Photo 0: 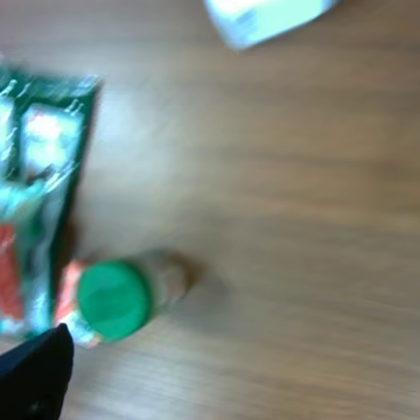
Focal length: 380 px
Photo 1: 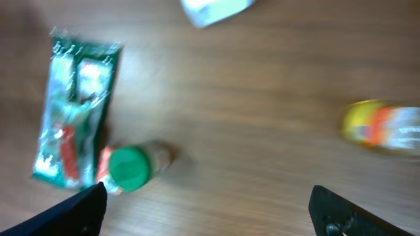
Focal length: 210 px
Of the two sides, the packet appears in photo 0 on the left.
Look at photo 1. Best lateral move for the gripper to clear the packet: right.
